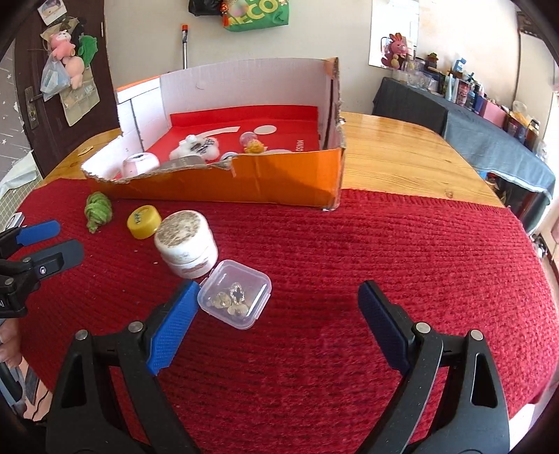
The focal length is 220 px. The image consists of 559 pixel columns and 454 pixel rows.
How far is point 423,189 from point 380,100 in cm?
109.3

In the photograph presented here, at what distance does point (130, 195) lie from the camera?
0.179m

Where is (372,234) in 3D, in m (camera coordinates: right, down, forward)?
(0.070, 0.009, 0.150)

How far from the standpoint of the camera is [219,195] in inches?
6.64

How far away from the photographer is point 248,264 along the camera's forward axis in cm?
13.6

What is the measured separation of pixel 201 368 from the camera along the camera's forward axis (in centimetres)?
8.8

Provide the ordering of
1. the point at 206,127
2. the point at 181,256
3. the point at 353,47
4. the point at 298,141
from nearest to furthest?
1. the point at 181,256
2. the point at 298,141
3. the point at 206,127
4. the point at 353,47

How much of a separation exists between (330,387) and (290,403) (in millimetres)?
21

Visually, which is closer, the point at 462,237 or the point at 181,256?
the point at 181,256

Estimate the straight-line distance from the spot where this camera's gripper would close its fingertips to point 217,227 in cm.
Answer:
6.4

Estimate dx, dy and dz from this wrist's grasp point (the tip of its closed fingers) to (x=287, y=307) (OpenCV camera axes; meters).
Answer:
(0.004, 0.011, -0.014)

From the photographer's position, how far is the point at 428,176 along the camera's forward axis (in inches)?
8.87

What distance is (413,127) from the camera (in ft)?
1.204

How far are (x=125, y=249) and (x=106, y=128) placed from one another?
1.646 metres

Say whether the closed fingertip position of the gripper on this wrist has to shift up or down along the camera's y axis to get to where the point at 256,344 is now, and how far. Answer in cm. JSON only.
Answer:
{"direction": "down", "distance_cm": 2.7}

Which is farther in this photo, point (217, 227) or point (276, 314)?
point (217, 227)

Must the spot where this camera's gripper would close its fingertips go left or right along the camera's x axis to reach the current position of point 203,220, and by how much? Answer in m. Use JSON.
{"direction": "left", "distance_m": 0.046}

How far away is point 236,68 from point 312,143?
17.5cm

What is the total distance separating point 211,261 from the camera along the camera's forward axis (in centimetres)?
13.1

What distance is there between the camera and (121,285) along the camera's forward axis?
121 mm

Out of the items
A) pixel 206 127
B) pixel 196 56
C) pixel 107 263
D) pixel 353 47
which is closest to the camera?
pixel 107 263

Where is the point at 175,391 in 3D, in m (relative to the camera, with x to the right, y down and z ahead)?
(-0.053, 0.088, 0.077)

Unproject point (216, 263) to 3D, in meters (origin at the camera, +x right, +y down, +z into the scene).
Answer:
(-0.040, 0.027, 0.137)

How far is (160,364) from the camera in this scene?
59 mm

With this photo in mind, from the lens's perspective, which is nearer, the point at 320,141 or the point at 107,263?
the point at 107,263

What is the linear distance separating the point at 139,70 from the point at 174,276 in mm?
1603

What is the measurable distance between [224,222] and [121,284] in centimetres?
9.4
